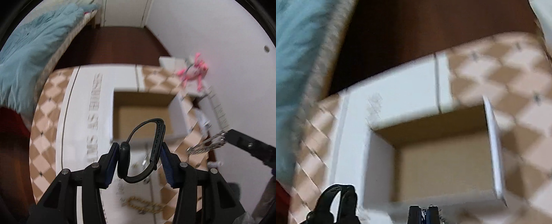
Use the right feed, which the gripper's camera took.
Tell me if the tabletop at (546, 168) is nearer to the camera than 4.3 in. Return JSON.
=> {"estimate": false}
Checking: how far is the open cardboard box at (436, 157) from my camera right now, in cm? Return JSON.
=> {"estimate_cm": 34.2}
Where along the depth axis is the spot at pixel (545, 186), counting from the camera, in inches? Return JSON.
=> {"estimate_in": 9.7}
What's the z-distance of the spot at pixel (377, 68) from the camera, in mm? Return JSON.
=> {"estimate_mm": 1333}
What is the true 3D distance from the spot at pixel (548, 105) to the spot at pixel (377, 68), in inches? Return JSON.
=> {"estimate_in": 44.7}
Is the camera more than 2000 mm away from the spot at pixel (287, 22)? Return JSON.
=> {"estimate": false}
